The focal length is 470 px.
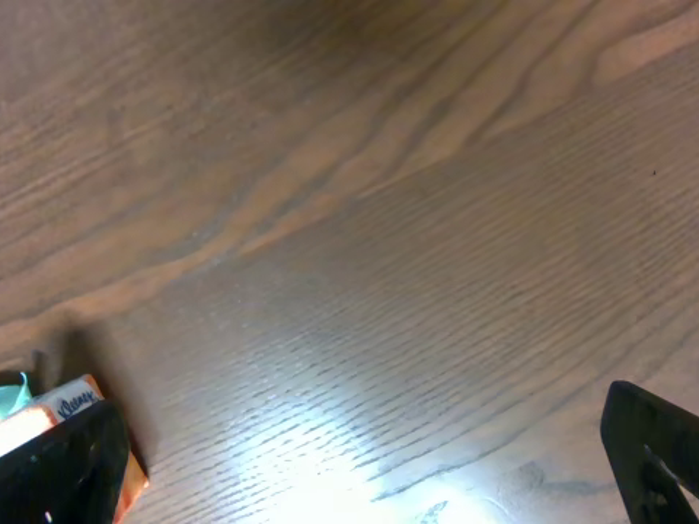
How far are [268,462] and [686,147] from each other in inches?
11.68

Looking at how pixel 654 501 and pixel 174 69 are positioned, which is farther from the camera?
pixel 174 69

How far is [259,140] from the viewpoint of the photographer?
10.30 inches

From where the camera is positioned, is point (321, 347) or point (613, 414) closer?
point (613, 414)

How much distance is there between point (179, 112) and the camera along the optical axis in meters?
0.261

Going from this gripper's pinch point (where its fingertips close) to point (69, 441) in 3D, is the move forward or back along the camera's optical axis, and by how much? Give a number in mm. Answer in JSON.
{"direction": "back", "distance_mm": 17}

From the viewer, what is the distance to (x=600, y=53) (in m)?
0.256

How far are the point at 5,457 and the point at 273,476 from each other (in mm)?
226

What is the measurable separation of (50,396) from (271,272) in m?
0.129

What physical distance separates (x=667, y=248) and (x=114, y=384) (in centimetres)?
32.6

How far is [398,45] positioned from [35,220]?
225 mm

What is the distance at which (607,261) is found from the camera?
0.264 m

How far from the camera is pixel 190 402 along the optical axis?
0.896ft

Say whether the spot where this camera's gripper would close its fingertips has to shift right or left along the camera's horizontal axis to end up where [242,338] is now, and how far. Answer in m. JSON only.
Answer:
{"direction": "left", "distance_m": 0.061}

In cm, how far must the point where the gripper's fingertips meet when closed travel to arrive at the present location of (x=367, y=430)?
18.9

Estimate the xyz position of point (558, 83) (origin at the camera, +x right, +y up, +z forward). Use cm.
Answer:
(11.5, 9.8, 25.8)

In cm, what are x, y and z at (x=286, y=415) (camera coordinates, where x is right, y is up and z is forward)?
(-3.7, -8.9, 27.3)

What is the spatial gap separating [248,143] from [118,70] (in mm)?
82

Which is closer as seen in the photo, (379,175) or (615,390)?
(615,390)

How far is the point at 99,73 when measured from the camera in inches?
10.23

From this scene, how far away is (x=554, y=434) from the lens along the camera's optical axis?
27.2 cm

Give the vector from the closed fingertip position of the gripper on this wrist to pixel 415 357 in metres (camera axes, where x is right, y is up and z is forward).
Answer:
(0.037, -0.020, 0.175)

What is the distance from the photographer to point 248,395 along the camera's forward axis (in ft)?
0.894

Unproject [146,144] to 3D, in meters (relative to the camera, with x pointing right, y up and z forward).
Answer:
(-0.113, 0.065, 0.262)

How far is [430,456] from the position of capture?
10.78 inches
